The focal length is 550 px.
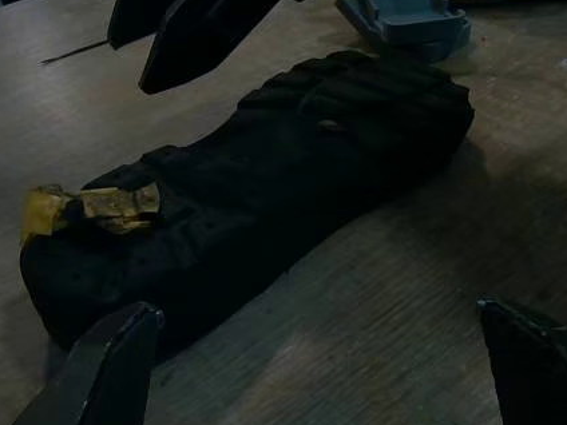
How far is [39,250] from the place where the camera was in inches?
6.97

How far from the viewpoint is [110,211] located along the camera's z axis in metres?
0.183

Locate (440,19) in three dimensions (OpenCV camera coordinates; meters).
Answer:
(0.091, -0.112, 0.328)

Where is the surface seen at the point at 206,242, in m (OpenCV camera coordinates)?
(-0.026, 0.010, 0.186)

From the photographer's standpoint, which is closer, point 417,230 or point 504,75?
point 417,230

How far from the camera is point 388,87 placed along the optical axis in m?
0.261

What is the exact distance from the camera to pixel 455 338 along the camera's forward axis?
0.181m

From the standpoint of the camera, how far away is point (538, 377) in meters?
0.085

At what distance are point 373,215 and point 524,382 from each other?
147 mm

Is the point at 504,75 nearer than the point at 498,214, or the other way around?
the point at 498,214

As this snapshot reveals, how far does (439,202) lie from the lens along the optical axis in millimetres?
236

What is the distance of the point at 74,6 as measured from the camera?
1.638ft

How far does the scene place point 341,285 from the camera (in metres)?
0.205

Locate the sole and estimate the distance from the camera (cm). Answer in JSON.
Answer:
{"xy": [246, 197], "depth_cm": 20.1}

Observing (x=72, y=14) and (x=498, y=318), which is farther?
(x=72, y=14)

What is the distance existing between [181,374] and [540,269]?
0.445 ft

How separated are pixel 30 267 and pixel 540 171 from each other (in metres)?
0.211

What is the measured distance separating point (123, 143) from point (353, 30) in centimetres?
18.1
